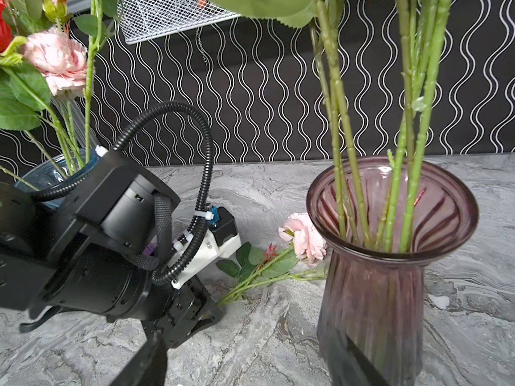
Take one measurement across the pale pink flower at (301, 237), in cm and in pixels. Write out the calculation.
Physical size ~ 7.5 cm
Opposite edges: (288, 216), (316, 260)
Size in the image = sqrt((316 - 288)**2 + (260 - 216)**2) = 52 px
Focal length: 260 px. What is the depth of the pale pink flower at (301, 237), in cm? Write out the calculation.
Distance = focal length * physical size / size in the image = 260 * 7.5 / 52 = 37.5 cm
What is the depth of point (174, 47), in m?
0.597
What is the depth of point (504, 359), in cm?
26.4
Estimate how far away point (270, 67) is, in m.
0.560
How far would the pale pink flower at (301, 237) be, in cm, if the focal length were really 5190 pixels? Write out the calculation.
Distance = focal length * physical size / size in the image = 5190 * 7.5 / 52 = 748.6 cm
